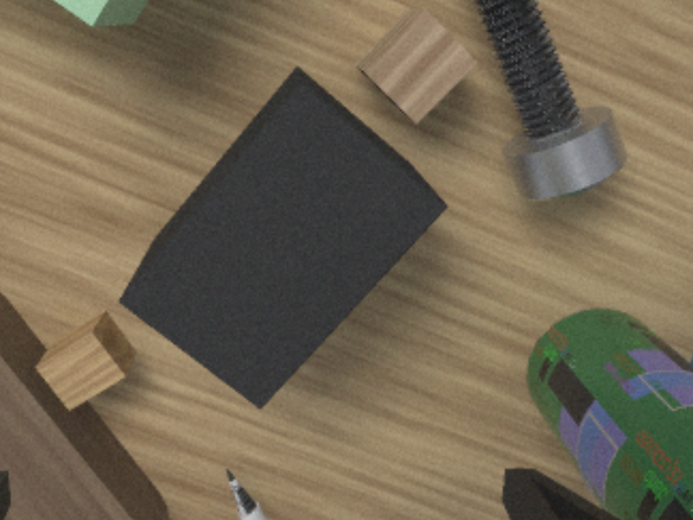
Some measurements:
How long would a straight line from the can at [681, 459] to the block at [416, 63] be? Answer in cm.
Approximately 13.7 centimeters
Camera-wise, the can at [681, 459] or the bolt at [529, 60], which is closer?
The can
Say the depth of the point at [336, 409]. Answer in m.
Approximately 0.326 meters
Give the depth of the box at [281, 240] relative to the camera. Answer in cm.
Approximately 22.9 centimeters
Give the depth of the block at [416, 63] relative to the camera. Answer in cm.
Approximately 25.2 centimeters
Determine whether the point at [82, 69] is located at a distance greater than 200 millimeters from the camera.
Yep
